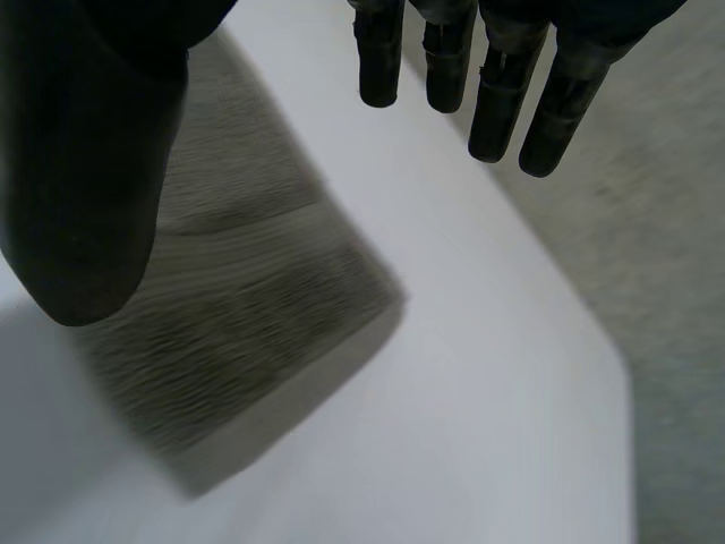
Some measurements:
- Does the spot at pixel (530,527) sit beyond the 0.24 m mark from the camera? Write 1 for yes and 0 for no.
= 1
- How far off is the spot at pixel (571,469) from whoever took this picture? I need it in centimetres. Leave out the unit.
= 38.1
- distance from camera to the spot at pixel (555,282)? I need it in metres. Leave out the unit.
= 0.608
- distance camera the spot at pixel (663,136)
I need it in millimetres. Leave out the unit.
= 542
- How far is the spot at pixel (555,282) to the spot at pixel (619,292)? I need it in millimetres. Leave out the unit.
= 105
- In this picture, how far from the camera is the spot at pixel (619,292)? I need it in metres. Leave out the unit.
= 0.631
